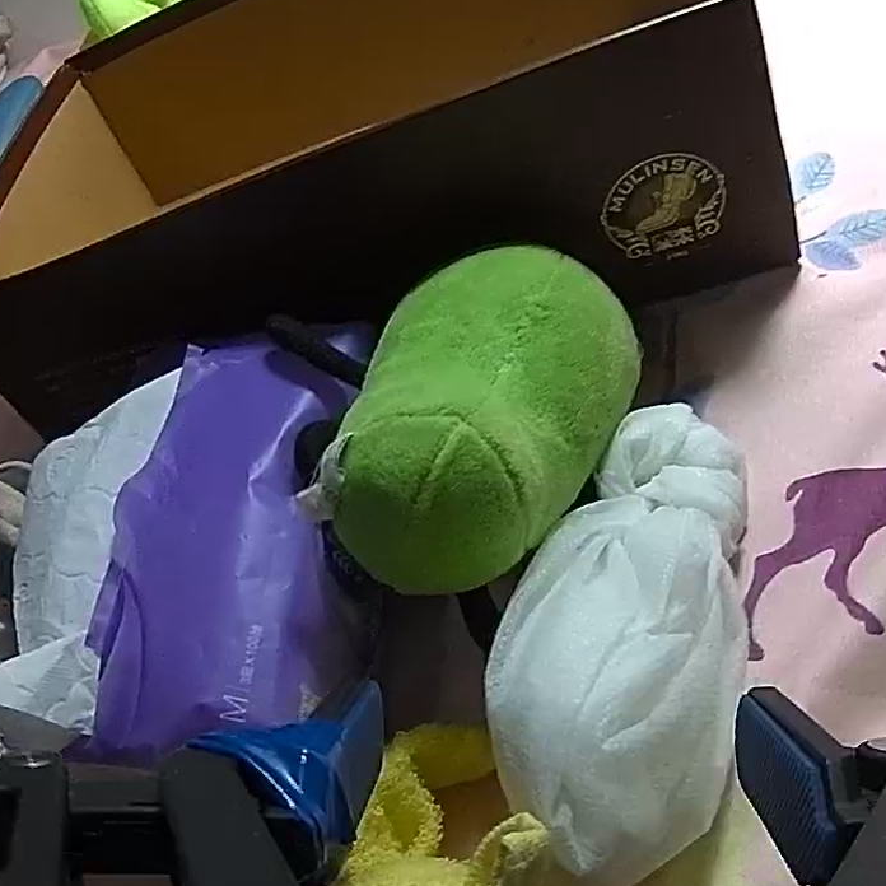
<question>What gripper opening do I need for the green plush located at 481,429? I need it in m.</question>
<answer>Around 0.067 m, I'd say.</answer>
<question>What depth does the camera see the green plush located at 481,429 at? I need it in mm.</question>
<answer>Estimated at 215 mm.</answer>
